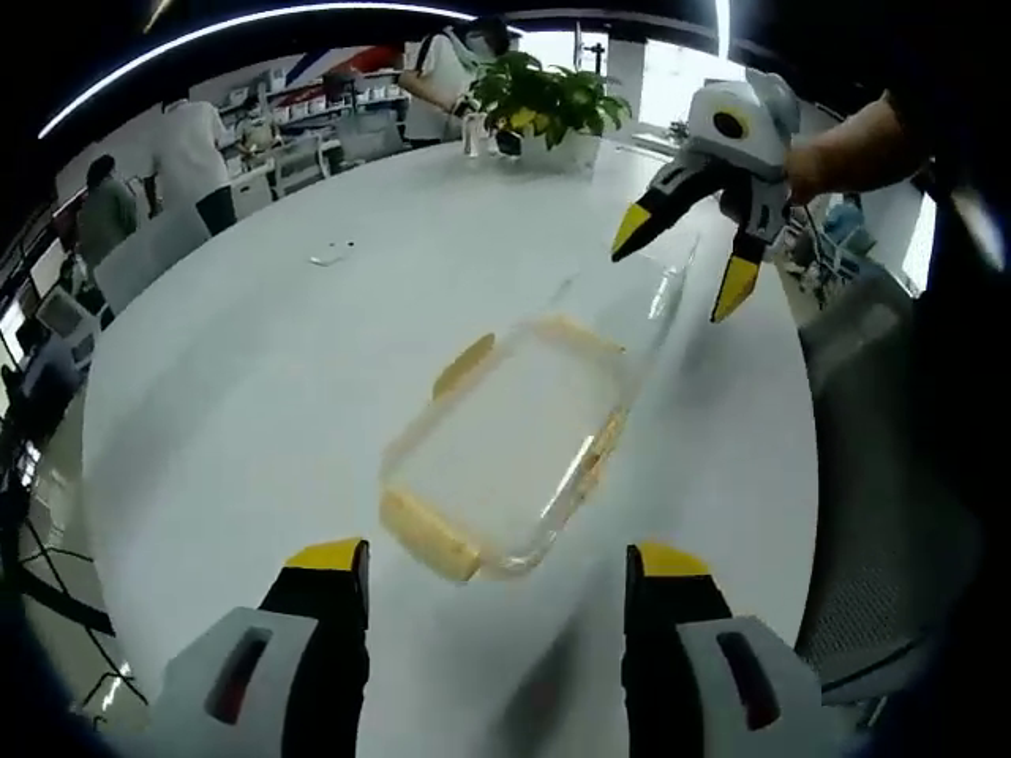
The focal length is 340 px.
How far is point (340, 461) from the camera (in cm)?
19.6
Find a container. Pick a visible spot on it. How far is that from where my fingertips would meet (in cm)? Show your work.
Where the fingertips would meet: at (495, 519), depth ≈ 12.4 cm
Container: at (507, 450), depth ≈ 20.4 cm
Forward = object depth − fingertip depth = 20.4 − 12.4 = 8.0 cm
Right of the fingertips ≈ 0.6 cm
Down from the fingertips ≈ -1.3 cm
Straight-line distance = √(forward² + right² + down²) = √(8.0² + 0.6² + (-1.3)²) = 8.1 cm
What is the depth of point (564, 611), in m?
0.14
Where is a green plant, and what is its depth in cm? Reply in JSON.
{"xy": [553, 106], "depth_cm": 53.1}
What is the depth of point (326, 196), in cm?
62.4
